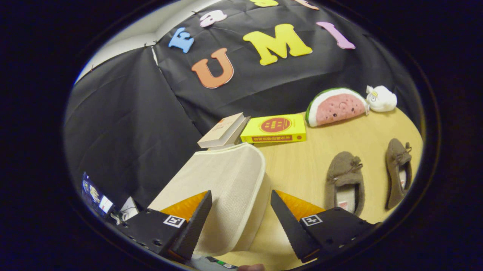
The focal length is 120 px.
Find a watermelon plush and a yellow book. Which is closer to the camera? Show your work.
Watermelon plush: at (336, 106), depth ≈ 36.2 cm
Yellow book: at (273, 129), depth ≈ 48.0 cm
Comparison: 36.2 < 48.0
Closer to the camera: watermelon plush
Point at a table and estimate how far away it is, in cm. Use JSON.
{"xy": [302, 165], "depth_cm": 33.6}
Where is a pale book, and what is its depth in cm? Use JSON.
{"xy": [222, 131], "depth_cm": 54.6}
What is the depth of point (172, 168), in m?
0.853
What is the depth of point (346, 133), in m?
0.340
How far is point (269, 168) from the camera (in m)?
0.394
